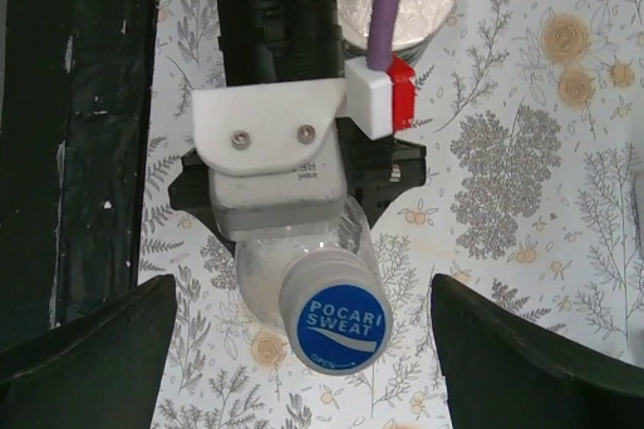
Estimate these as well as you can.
Prompt: Fingertips to the blue cap at (335, 326), what's the distance? Use m.
Response: 0.020 m

Prompt: Distance from the end of the fingers to the bottle at (269, 267), please. Use m.
Response: 0.021 m

